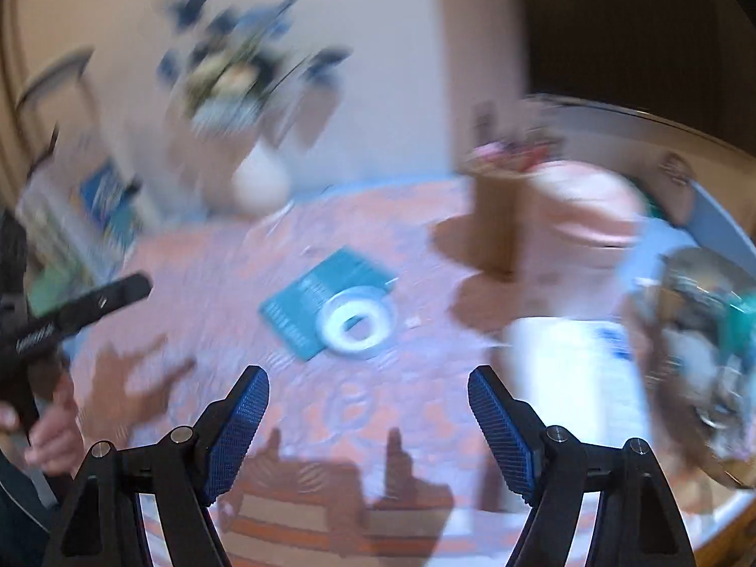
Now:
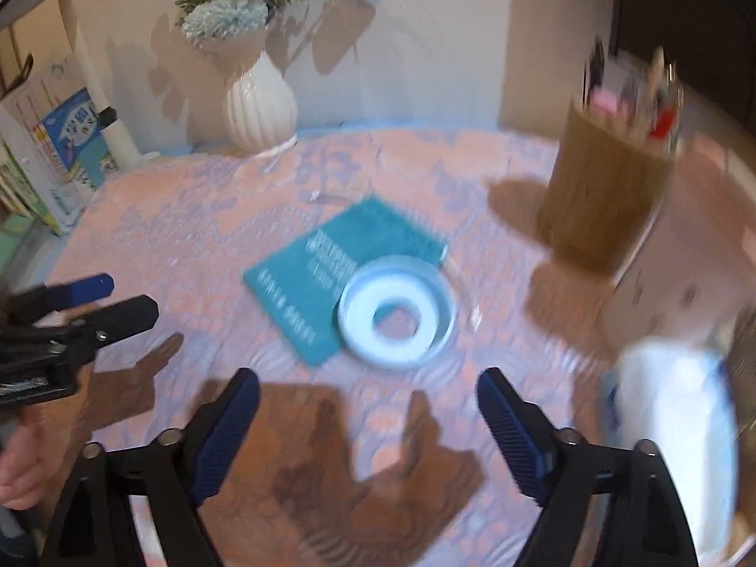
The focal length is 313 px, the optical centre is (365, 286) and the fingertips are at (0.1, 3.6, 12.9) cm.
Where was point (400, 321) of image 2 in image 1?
[360, 327]
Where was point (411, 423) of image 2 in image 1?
[368, 389]
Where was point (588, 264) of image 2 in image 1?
[503, 274]
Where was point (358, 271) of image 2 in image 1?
[335, 298]
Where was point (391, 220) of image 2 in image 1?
[359, 261]
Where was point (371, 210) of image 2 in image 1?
[344, 256]
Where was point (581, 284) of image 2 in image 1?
[494, 290]
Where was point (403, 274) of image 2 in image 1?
[363, 298]
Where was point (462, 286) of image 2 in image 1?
[406, 301]
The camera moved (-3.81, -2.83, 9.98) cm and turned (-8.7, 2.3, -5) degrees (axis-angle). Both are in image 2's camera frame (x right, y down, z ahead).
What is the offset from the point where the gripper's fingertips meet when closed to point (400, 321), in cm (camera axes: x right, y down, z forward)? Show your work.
Same point in image 1: (360, 327)
Lens distortion: small
With the camera's turn undone = (360, 327) rotated by (8.7, -2.3, 5) degrees = (346, 278)
Disparity in x = 346 - 400 = -54 px
Pixels from centre = 346 - 365 = -19 px
Depth = (focal length * move right - pixels from centre * move ahead) / disparity = (313 * (-3.81) - (-19) * 9.98) / (-54) = (-1192.53 - (-189.62)) / (-54) = -1002.91 / (-54) = 18.6 cm
Right of the camera = (x - centre x) * depth / focal length = (400 - 365) * 18.6 / 313 = 2.1 cm
Down from the camera = (y - centre y) * depth / focal length = (321 - 286) * 18.6 / 313 = 2.1 cm
Offset = (right, down, depth) - fingertips = (2.1, 2.1, 18.6) - (0.1, 3.6, 12.9) = (2.0, -1.5, 5.7) cm
Between the fingers? no
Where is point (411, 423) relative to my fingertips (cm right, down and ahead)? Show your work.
Same point in image 1: (368, 389)
Lens distortion: small
With the camera's turn undone = (368, 389) rotated by (8.7, -2.3, 5) degrees = (349, 338)
Disparity in y = 338 - 423 = -85 px
Pixels from centre = 338 - 286 = 52 px
Depth = (focal length * move down - pixels from centre * move ahead) / disparity = (313 * (-2.83) - 52 * 9.98) / (-85) = (-885.79 - 518.96) / (-85) = -1404.75 / (-85) = 16.5 cm
Right of the camera: about 2.6 cm
Down from the camera: about 7.8 cm
Offset = (right, down, depth) - fingertips = (2.6, 7.8, 16.5) - (0.1, 3.6, 12.9) = (2.5, 4.2, 3.6) cm
Between the fingers? no
